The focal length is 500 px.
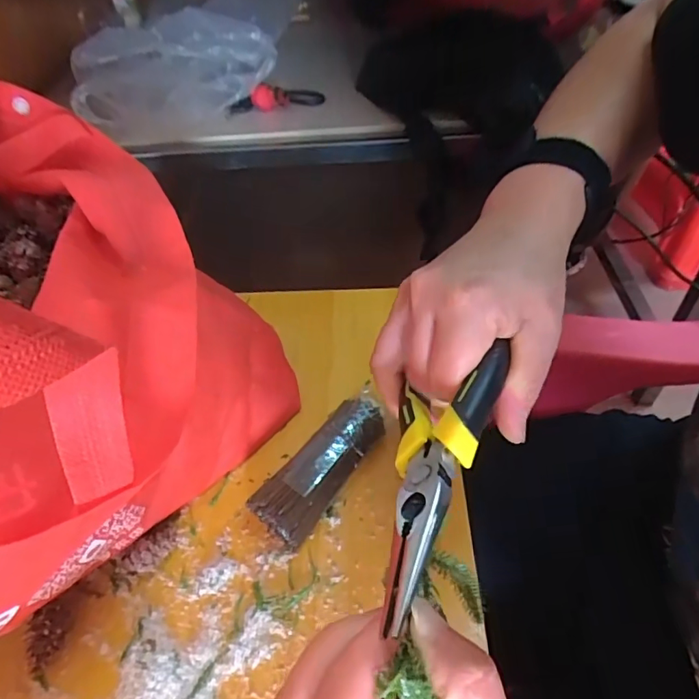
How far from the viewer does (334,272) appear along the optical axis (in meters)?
0.758

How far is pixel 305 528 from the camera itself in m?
0.307

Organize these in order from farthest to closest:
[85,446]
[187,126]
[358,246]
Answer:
[358,246]
[187,126]
[85,446]

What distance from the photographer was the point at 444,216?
2.234 ft

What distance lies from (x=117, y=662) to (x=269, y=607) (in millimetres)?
85

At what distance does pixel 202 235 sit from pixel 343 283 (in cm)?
21.7

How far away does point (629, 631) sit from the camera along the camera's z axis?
352 mm

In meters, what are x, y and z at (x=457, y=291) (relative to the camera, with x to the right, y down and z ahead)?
(0.046, -0.025, 0.214)

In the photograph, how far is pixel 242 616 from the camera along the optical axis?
0.288 meters

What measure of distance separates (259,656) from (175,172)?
1.861 feet

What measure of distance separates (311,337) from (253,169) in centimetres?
21.9

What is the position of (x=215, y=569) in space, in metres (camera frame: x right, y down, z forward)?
(-0.081, 0.133, 0.305)

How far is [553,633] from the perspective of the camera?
36.0 centimetres

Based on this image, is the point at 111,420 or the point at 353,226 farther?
the point at 353,226

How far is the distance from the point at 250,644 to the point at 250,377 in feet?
0.526

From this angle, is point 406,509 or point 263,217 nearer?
point 406,509

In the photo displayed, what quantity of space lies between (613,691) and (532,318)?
286mm

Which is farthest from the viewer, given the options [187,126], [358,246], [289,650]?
[358,246]

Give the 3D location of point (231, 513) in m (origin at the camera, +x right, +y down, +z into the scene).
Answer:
(-0.079, 0.109, 0.335)

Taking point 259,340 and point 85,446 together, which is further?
point 259,340

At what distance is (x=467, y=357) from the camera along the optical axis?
0.213 metres

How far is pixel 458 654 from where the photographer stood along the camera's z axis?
0.487 ft

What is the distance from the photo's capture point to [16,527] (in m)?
0.202
